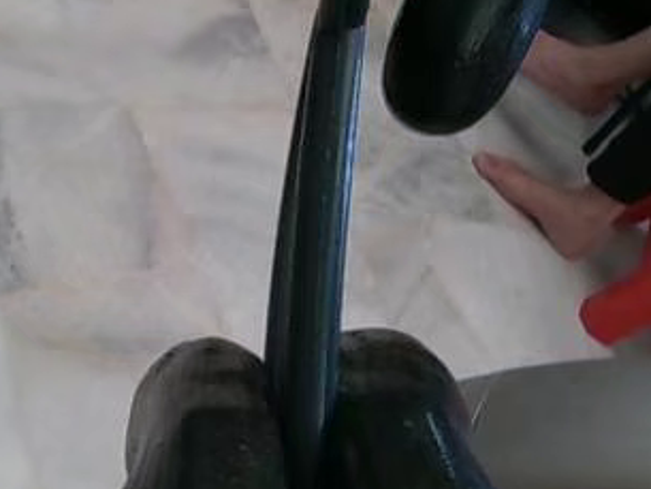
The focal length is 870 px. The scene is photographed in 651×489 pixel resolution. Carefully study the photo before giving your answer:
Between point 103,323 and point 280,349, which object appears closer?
point 280,349

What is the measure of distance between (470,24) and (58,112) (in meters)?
1.008

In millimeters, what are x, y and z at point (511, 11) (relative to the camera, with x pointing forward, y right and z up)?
(112, 22, 28)

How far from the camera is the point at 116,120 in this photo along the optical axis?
3.576ft

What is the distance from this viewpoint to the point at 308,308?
7.9 centimetres

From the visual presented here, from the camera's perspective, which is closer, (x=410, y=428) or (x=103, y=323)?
(x=410, y=428)

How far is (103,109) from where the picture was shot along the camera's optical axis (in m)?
1.088

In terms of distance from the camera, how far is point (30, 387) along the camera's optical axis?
2.741 feet

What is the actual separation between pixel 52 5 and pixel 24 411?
58.4cm

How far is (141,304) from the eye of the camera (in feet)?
3.144

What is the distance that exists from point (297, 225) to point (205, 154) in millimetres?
1074

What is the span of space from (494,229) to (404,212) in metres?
0.175

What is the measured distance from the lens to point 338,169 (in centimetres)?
8.9

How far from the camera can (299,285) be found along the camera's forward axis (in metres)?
0.080

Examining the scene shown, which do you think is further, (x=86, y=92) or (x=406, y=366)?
(x=86, y=92)

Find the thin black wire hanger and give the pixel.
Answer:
(321, 167)

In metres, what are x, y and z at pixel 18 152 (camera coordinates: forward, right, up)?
(0.983, -0.356, 0.107)

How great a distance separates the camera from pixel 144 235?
101.2 centimetres
